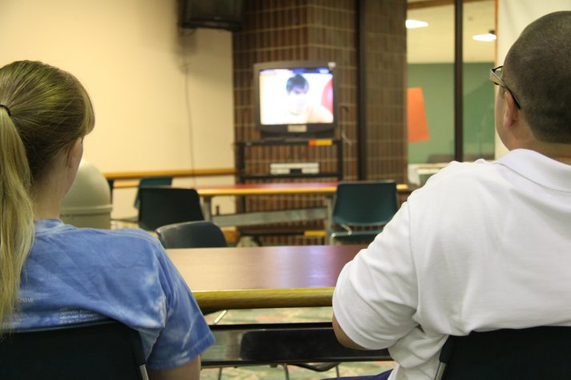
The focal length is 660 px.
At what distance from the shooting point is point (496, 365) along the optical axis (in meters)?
0.87

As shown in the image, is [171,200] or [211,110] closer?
[171,200]

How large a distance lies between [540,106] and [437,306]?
0.32 m

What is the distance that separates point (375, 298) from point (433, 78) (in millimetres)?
6130

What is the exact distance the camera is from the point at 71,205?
2.09 meters

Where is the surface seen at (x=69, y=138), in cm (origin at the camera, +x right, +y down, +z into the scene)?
(-34, -8, 104)

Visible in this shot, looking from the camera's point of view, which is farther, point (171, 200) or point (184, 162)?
point (184, 162)

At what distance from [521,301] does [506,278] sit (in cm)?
3

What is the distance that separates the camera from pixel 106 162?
6.31 meters

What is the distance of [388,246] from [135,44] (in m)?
6.09

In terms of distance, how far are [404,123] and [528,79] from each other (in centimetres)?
623

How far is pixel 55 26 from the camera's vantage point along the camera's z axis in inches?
233

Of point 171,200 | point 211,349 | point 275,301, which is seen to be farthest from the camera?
point 171,200

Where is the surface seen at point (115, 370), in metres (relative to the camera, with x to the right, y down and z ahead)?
(-0.24, 0.25, 0.93)

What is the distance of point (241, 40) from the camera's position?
7.21 metres

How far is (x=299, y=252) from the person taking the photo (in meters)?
1.87

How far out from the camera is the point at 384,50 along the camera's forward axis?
6.96 m

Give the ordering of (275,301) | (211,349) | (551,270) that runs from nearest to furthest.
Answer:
(551,270) → (275,301) → (211,349)

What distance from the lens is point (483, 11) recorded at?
6.45 m

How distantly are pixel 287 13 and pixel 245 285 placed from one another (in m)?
5.78

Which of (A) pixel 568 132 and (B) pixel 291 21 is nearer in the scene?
(A) pixel 568 132

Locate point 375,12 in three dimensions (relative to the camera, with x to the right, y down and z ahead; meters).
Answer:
(0.95, -1.87, 6.93)

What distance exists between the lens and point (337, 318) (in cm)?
98
